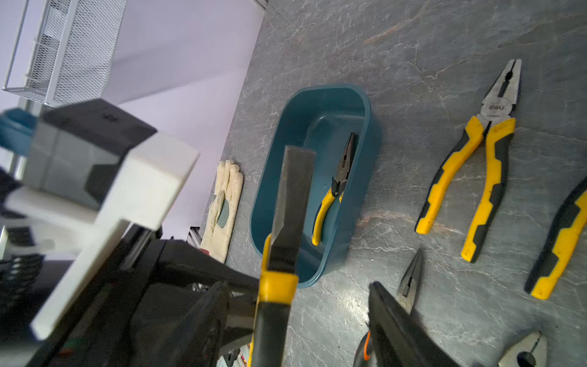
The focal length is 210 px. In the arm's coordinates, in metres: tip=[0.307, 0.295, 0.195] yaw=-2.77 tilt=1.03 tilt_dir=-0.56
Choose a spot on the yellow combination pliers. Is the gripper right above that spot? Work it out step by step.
Yellow combination pliers: at (492, 125)
Where the gripper would land: (414, 269)
Offset right in the image ~ 0.085 m
Offset up in the image ~ 0.121 m
Image right, in the arm's axes = (cos(yaw), sin(yaw)) = (cos(-2.77), sin(-2.77)) = (-0.932, -0.363)
Image up, in the arm's axes = (-sin(yaw), cos(yaw)) = (0.363, -0.932)
Move = offset right * image right + offset up * image up = 0.085 * (-0.932, -0.363) + 0.121 * (0.363, -0.932) = (-0.035, -0.144) m
New position = tip + move = (0.307, 0.295) + (-0.035, -0.144) = (0.272, 0.151) m
Distance to move = sqrt((-0.035)**2 + (-0.144)**2) = 0.148 m
Lined up (within 0.02 m)? 0.148 >= 0.02, so no
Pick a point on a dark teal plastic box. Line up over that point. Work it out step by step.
Dark teal plastic box: at (325, 112)
Where the gripper would land: (414, 269)
Offset right in the image ~ -0.099 m
Offset up in the image ~ 0.217 m
Image right, in the arm's axes = (cos(yaw), sin(yaw)) = (cos(-2.77), sin(-2.77)) = (-0.932, -0.363)
Image up, in the arm's axes = (-sin(yaw), cos(yaw)) = (0.363, -0.932)
Move = offset right * image right + offset up * image up = -0.099 * (-0.932, -0.363) + 0.217 * (0.363, -0.932) = (0.171, -0.166) m
New position = tip + move = (0.307, 0.295) + (0.171, -0.166) = (0.478, 0.129) m
Distance to move = sqrt(0.171**2 + (-0.166)**2) = 0.238 m
Lined up before moving (within 0.02 m)? 0.238 >= 0.02, so no
